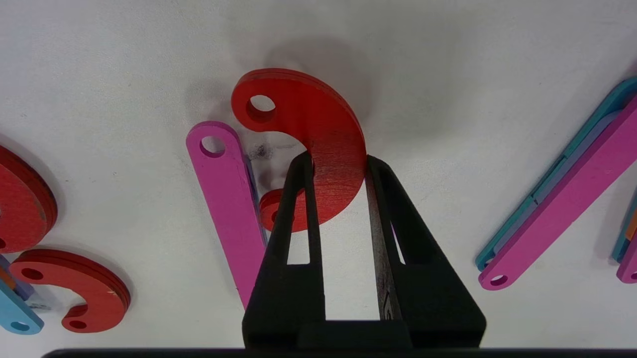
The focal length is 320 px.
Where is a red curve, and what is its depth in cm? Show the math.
Pixel: (318, 144)
Endpoints: (259, 69), (356, 193)
Size in the image = √((356 - 259)² + (193 - 69)²) = 157 px
Actual size ≈ 5.9 cm
Depth = focal length · actual size / size in the image = 320 · 5.9 / 157 = 12.0 cm
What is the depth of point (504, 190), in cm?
15.4
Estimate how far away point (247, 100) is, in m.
0.115
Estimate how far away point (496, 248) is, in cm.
17.0
